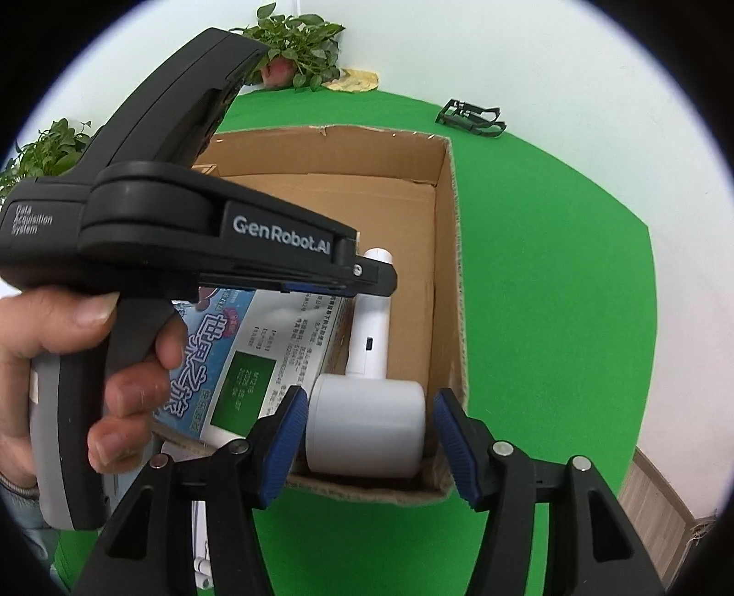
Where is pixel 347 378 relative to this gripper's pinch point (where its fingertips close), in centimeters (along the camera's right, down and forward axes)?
(-1.2, -0.6, 1.0)

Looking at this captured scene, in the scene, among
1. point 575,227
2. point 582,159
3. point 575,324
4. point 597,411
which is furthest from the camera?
point 582,159

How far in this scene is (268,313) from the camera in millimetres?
175

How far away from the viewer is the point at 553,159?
1.509ft

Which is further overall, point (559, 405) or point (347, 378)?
point (559, 405)

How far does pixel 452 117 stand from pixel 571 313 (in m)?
0.513

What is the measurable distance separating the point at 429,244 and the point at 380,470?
212mm

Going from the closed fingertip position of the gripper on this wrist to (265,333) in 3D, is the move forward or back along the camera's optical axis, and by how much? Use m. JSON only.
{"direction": "forward", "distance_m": 0.039}

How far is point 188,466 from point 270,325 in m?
0.112

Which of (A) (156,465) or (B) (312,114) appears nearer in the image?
(A) (156,465)

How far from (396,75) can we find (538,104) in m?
0.433

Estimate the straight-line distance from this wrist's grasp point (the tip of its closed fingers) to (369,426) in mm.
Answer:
15

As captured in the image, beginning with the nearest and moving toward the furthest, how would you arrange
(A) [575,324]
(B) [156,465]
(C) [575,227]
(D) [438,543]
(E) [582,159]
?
(B) [156,465]
(D) [438,543]
(A) [575,324]
(C) [575,227]
(E) [582,159]

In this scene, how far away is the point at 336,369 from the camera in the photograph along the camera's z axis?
17.1 cm

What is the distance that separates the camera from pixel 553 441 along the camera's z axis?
0.172m

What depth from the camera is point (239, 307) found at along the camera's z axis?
17.9cm

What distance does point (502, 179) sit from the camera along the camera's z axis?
371 millimetres

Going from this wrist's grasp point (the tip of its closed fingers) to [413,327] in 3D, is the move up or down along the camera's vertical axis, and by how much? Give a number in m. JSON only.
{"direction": "up", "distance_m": 0.029}

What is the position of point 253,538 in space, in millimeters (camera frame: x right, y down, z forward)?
(-26, 50, 45)

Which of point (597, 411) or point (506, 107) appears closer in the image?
point (597, 411)

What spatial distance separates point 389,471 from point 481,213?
311 mm

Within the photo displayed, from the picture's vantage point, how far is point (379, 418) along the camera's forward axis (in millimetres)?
122

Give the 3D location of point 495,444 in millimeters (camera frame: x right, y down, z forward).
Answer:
(40, 40, 76)

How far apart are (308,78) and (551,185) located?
2.691 feet

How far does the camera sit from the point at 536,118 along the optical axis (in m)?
0.438

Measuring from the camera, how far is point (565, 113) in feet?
1.224

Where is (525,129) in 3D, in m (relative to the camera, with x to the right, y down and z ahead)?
(0.370, -0.446, 0.480)
